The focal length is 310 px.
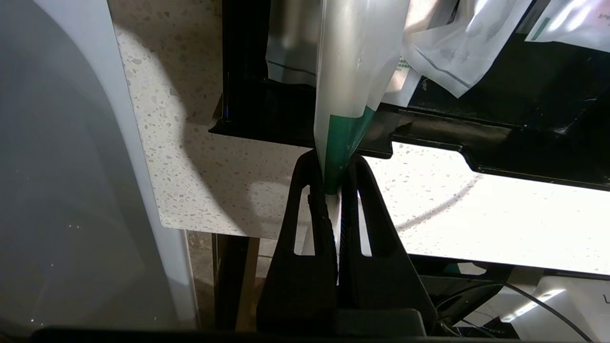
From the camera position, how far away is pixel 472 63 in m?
0.135

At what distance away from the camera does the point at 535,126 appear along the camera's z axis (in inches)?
7.26

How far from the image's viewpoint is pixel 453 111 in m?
0.178

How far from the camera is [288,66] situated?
17.0 cm

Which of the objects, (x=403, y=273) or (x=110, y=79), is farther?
(x=110, y=79)

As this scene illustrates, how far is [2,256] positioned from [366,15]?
1180mm

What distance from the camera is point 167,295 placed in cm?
95.7

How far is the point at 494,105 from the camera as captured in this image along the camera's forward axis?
0.175 m

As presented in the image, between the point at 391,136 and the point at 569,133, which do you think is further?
the point at 569,133

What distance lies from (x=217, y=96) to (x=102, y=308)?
47.43 inches

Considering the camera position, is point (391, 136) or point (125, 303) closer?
point (391, 136)

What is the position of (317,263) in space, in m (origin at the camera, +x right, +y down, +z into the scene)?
(0.003, 0.024, 0.083)

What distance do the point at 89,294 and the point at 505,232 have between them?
1.193 meters

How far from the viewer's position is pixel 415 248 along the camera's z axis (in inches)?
12.35

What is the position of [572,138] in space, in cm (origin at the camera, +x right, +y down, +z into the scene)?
(15.6, -2.1, 18.2)

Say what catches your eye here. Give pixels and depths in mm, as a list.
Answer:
- open drawer (429, 128): 166 mm

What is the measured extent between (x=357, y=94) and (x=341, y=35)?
0.059 feet

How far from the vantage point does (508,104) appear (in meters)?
0.175
